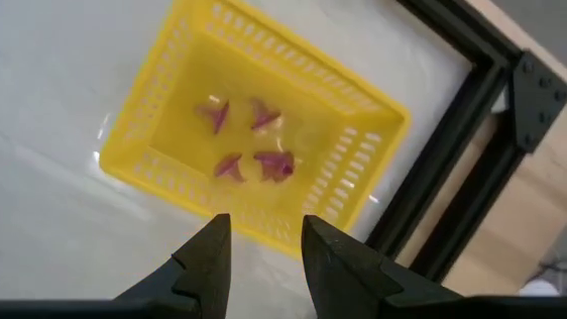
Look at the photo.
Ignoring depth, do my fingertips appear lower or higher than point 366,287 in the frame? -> In the frame, the fingertips appear higher than point 366,287.
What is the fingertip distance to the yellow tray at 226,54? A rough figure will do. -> Something like 154 mm.
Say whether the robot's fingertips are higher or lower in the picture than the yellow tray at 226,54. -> In the picture, the robot's fingertips appear lower than the yellow tray at 226,54.
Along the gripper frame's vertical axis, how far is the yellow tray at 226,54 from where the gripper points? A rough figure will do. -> Go 57 mm up.
